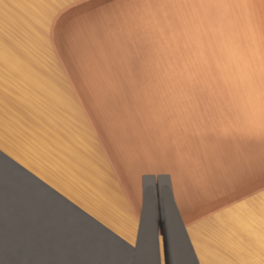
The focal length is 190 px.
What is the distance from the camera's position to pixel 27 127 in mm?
198

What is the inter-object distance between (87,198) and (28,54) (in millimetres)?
158

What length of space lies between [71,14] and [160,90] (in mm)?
108

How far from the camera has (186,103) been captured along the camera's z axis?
194 millimetres

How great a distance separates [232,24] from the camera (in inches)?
7.31

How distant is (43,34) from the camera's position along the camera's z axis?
0.616 ft

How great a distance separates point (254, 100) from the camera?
0.195 metres

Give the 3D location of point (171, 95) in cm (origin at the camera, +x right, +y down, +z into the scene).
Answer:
(4.2, -3.8, 19.3)

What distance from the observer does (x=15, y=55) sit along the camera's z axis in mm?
189

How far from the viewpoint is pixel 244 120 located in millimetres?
197

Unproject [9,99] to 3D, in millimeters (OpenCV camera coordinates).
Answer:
(-120, -32, 194)

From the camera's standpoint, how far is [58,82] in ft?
0.633

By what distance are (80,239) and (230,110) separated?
0.718 ft

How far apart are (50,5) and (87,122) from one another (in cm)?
11.6

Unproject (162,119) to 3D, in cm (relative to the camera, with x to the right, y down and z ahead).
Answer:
(3.3, -1.4, 19.6)

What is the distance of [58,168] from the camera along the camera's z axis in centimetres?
20.3
